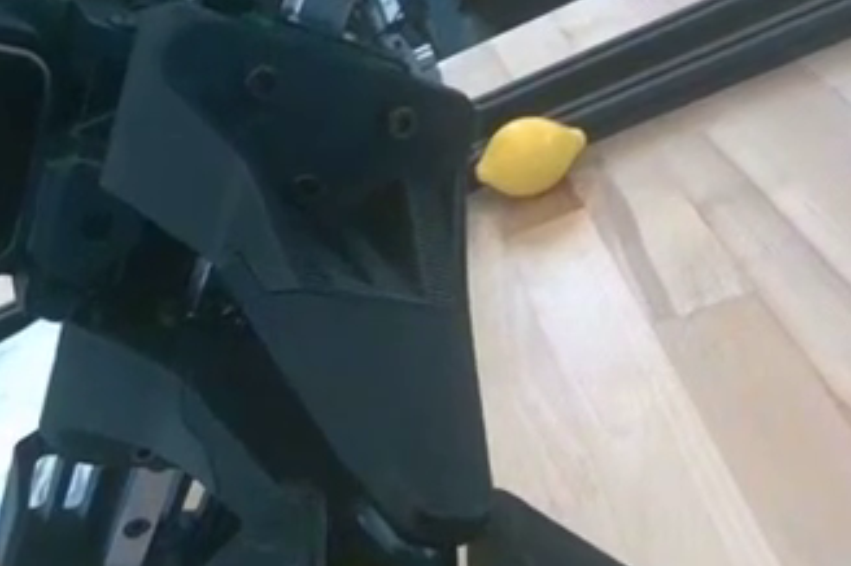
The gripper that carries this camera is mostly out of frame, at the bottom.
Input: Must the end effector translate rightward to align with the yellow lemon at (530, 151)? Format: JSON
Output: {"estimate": true}
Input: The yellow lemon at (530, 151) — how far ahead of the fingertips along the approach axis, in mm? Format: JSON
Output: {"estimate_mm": 385}
